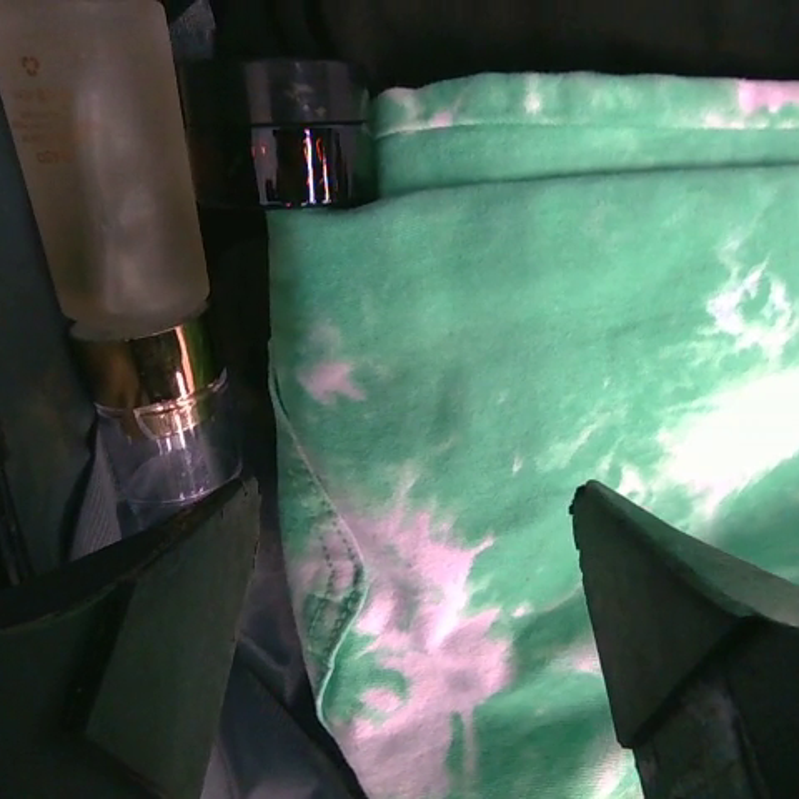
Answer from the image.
Toward which side of the frame must the cloth at (603, 300) be moved to get to the small chrome-lidded jar at (307, 142)? Say left or right. -> left
As seen in the frame, should the small chrome-lidded jar at (307, 142) be carried up or down to reach the cloth at (603, 300)? -> down
Can you tell me whether moving the gripper 100 mm forward would leave its fingertips short of the cloth at (603, 300)? Return a boolean. -> False
